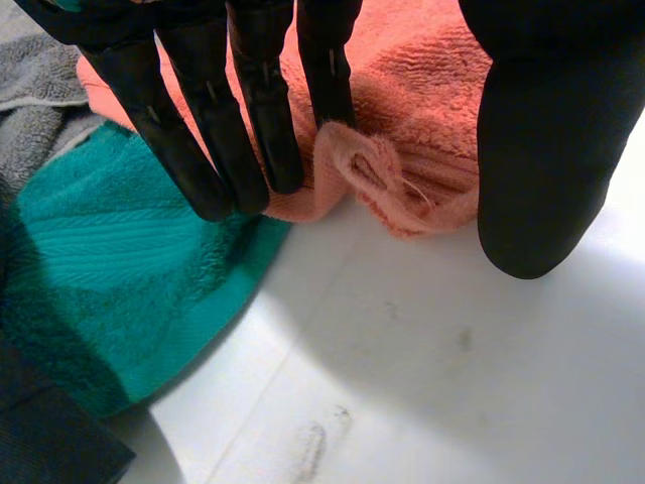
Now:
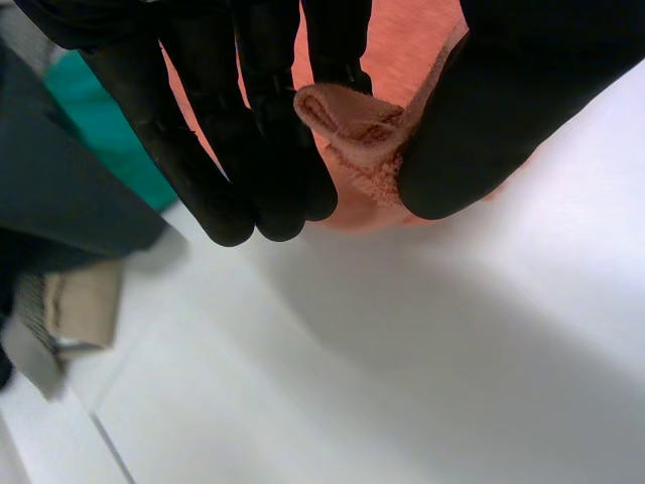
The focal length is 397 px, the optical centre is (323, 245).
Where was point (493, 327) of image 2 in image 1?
out of view
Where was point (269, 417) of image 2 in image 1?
out of view
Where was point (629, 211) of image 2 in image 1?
out of view
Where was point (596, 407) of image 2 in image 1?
out of view
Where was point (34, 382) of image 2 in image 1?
out of view
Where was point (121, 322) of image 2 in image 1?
out of view
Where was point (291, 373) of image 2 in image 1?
out of view
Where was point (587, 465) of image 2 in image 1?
out of view
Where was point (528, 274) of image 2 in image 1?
out of view
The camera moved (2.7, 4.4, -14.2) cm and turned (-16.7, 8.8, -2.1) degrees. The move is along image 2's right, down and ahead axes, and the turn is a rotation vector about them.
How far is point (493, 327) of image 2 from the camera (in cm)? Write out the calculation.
Match in image 1: out of view, so can't triangulate
Depth ≈ 20.6 cm
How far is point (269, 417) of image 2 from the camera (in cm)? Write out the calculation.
Match in image 1: out of view, so can't triangulate
Depth ≈ 23.8 cm
